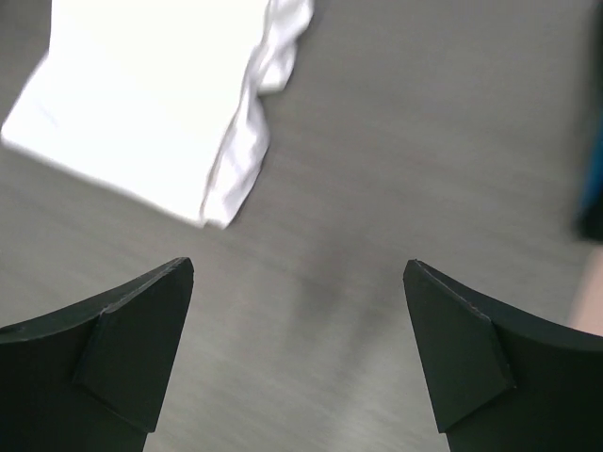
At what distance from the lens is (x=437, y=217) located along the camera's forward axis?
28.7 centimetres

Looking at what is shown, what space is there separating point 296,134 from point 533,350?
0.28 metres

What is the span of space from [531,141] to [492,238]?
85 millimetres

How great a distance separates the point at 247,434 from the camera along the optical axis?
27.8 cm

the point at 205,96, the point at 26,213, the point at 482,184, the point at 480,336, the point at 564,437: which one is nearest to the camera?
the point at 564,437

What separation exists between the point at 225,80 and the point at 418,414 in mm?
301

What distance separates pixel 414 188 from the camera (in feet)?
0.97

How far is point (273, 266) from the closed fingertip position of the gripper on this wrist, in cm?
15.4

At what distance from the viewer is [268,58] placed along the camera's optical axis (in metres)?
0.31

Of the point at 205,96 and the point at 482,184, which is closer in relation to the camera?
the point at 482,184

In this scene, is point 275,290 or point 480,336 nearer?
point 480,336

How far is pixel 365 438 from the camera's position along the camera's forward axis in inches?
10.40

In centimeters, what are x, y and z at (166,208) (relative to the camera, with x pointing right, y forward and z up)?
(-11.6, 31.3, 1.4)

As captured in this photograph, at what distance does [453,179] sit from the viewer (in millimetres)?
291

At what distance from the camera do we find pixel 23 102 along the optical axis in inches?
13.78

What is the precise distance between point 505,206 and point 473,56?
13.2 cm

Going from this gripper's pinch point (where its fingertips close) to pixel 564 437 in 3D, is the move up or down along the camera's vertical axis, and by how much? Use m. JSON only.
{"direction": "down", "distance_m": 0.019}

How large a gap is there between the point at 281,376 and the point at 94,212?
22.6 centimetres

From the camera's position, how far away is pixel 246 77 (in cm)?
30.8

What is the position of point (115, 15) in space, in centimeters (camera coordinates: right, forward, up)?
(-17.5, 34.1, 19.6)

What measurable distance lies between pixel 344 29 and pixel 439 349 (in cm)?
31.1

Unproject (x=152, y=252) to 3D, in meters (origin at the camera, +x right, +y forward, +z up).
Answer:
(-0.132, 0.322, -0.024)

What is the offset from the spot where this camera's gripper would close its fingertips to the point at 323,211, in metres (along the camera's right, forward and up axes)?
(0.020, 0.154, 0.030)

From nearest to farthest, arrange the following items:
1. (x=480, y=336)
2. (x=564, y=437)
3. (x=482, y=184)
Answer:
(x=564, y=437) → (x=480, y=336) → (x=482, y=184)

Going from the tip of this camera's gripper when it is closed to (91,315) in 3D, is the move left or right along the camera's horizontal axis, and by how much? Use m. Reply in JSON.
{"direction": "left", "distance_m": 0.047}

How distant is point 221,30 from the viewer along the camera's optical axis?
1.046 feet

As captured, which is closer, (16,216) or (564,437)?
(564,437)
